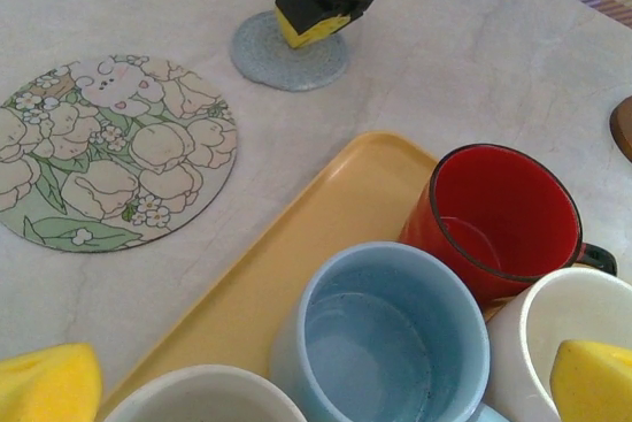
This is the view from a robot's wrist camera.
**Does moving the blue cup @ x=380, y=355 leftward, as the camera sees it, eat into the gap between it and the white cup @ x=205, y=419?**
yes

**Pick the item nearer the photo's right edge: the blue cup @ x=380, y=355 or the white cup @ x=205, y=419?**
the blue cup

